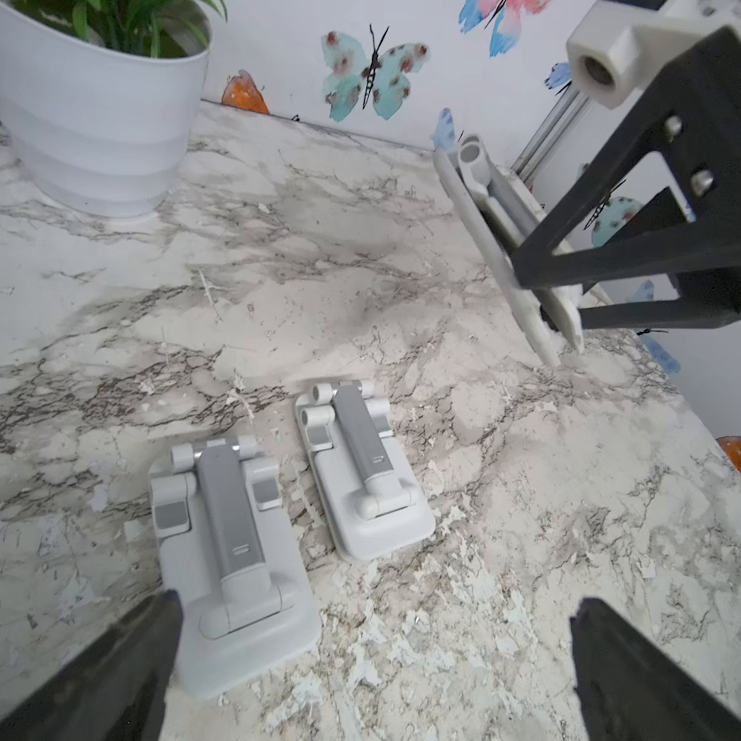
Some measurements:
The forward offset of the plant pot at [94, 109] from the gripper's fingertips along the gripper's axis is 204 millimetres.
To face the plant pot head-on, the hand should translate 152 millimetres to the left and 108 millimetres up.
